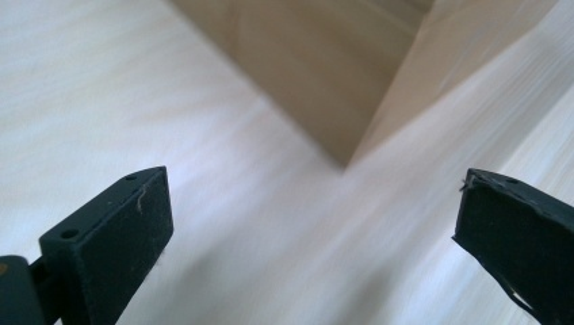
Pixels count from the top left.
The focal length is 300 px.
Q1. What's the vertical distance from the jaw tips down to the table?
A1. ~1.7 cm

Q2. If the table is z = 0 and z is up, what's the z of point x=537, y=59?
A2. ~0.0 cm

